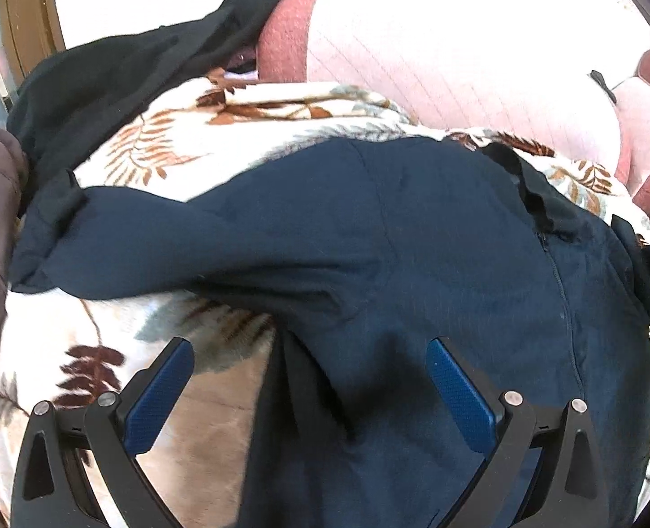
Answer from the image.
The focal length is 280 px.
1. I need the depth offset of the leaf-print blanket at x=179, y=145 relative to the navy garment at x=412, y=235, please.
6cm
2. Estimate the camera's range to the black garment at x=143, y=64.
25cm
3. Please tell me the depth of the spot at x=340, y=435 as seen from the camera.
12cm
4. Work out how far the spot at x=197, y=440 is from the camera's viewpoint.
11cm
